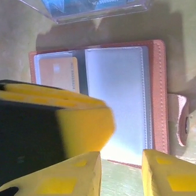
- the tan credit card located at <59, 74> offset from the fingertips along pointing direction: 13.0 cm
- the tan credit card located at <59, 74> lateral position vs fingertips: 5.8 cm left
